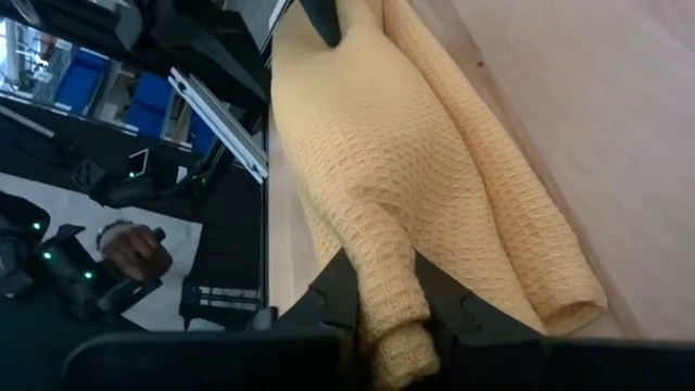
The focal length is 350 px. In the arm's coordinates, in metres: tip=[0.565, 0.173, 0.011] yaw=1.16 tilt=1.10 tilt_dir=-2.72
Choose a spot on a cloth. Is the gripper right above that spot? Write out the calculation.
Cloth: at (426, 197)
Going straight down, the gripper lands at: (383, 257)
Error right in the image ≈ 0.013 m
Error up in the image ≈ 0.018 m
Image right, in the arm's axes = (cos(yaw), sin(yaw)) = (cos(1.16), sin(1.16)) = (0.399, 0.917)
Image up, in the arm's axes = (-sin(yaw), cos(yaw)) = (-0.917, 0.399)
Move = error right · image right + error up · image up = 0.013 · (0.399, 0.917) + 0.018 · (-0.917, 0.399) = (-0.011, 0.019) m
New position = tip + move = (0.565, 0.173) + (-0.011, 0.019) = (0.554, 0.192) m
Length of the move = √((-0.011)² + 0.019²) = 0.022 m
Lined up (within 0.02 m)? 0.022 ≥ 0.02, so no
